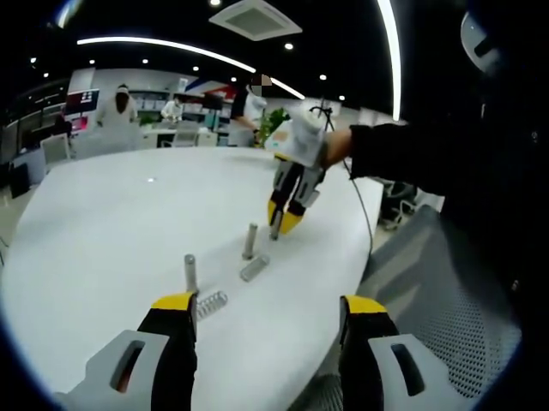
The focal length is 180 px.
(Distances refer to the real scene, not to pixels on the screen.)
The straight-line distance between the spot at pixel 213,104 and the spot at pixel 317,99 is 271.9 cm.
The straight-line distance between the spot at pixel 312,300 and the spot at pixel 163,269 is 20.6 cm.
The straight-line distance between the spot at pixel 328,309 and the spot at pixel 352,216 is 41.4 cm.
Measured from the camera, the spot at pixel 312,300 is 22.1 cm away.
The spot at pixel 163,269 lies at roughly 20.4 cm from the camera.
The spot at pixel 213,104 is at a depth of 343.5 cm.
